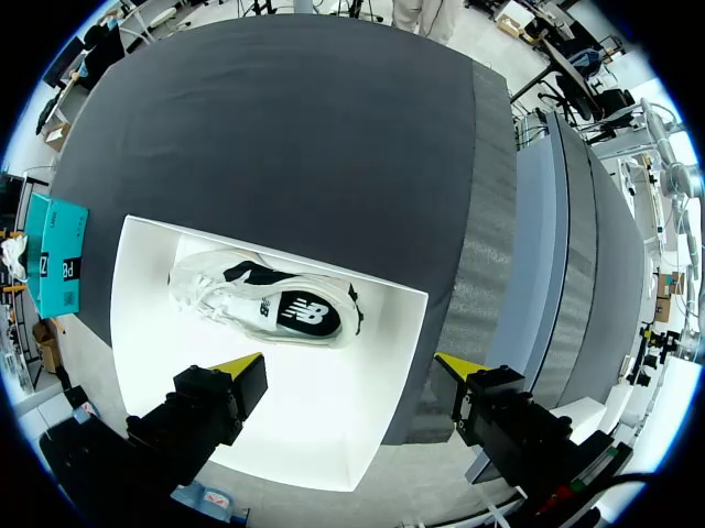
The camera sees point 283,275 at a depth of 0.27 meters.
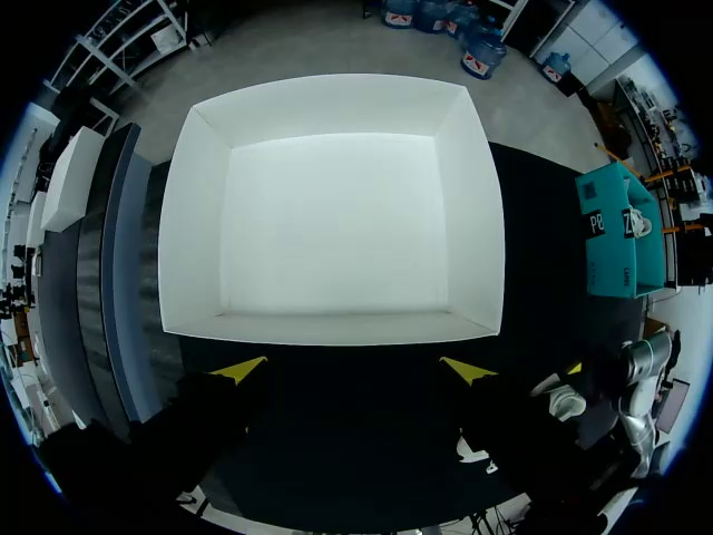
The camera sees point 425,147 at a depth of 0.35 meters.
